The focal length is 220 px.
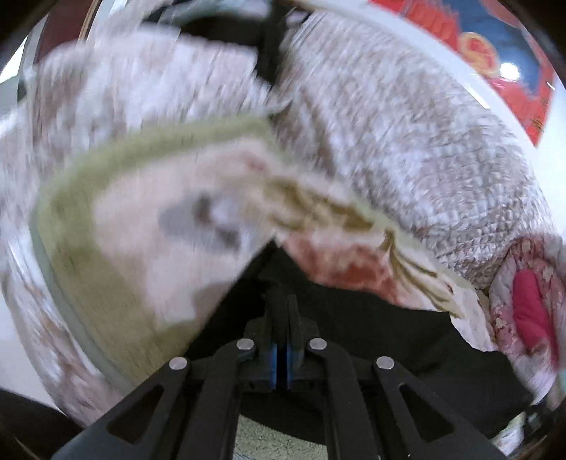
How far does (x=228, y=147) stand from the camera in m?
0.302

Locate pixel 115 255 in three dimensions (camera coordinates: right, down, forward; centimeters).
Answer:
(-12.1, 0.9, 12.7)

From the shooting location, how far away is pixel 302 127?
449 mm

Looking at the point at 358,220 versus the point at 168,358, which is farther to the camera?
the point at 358,220

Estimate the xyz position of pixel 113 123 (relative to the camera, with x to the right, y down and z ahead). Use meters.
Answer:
(-0.175, -0.127, 0.153)

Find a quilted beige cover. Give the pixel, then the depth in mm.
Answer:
(407, 159), 437 mm

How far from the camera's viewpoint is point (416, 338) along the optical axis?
208 mm

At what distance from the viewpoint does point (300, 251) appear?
0.837 feet

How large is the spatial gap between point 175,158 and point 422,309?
409mm

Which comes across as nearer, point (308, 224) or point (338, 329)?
point (338, 329)

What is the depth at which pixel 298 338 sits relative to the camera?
79 millimetres

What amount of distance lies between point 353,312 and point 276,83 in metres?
0.497

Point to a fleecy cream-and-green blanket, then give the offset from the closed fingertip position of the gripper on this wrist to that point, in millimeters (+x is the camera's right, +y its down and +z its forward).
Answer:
(149, 226), offset (-108, -48, 26)

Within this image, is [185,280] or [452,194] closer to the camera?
[185,280]

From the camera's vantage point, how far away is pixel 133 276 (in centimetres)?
12.3

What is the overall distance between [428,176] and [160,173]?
56.7cm

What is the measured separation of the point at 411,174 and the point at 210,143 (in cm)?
45.6

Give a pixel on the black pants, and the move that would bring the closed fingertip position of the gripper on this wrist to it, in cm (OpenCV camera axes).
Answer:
[354, 318], offset (7.2, 3.8, 6.0)

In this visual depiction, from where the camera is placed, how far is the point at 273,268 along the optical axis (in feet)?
0.587

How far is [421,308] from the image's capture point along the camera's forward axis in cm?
28.4
